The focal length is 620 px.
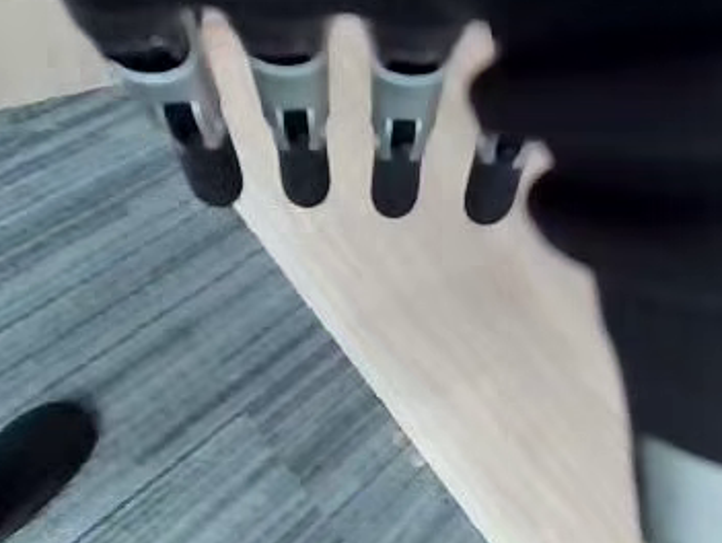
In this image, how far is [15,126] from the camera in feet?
1.90

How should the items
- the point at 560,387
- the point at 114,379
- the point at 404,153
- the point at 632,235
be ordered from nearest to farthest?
the point at 632,235 < the point at 404,153 < the point at 114,379 < the point at 560,387

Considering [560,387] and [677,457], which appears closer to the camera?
[677,457]

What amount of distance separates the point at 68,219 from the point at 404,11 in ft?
1.88

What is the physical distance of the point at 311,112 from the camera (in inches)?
5.55

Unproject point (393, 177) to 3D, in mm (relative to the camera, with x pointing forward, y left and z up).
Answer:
(144, -8, 21)

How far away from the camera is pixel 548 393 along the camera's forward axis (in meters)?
0.65

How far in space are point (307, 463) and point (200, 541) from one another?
4.54 inches

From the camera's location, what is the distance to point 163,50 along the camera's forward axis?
10.4 cm

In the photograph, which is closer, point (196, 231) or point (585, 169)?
point (585, 169)

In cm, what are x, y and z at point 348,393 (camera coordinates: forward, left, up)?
(62.3, 1.2, -12.4)

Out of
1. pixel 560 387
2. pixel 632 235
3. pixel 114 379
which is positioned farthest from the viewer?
pixel 560 387

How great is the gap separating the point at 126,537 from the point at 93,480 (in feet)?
0.18

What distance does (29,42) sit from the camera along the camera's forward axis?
0.46m

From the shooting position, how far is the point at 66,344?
54.5cm

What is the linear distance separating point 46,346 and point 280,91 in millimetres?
487

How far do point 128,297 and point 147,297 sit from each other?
0.01 m

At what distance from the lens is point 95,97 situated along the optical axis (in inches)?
24.05

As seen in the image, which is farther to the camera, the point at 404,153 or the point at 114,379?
the point at 114,379

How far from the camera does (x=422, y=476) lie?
24.72 inches

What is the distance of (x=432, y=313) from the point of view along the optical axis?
625 millimetres

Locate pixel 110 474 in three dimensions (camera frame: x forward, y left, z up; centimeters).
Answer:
(52.9, 21.2, -17.2)

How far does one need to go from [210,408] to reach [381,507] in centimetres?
19.4
